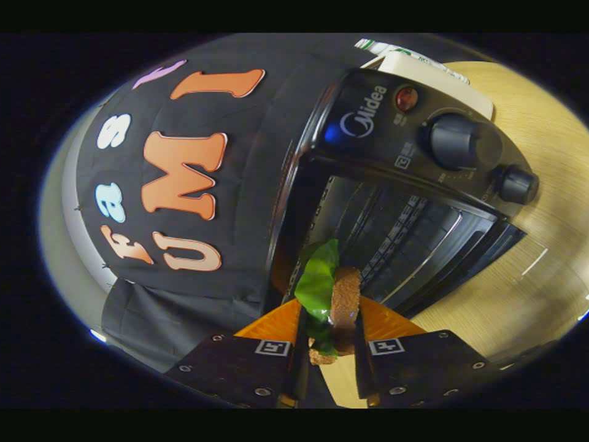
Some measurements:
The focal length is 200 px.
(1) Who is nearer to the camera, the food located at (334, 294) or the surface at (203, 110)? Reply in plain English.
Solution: The closer one is the food located at (334, 294).
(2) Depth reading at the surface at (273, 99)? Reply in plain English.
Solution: 441mm.
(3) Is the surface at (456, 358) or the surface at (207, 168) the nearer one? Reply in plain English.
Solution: It's the surface at (456, 358).
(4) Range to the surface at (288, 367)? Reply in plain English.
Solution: About 59mm from the camera.
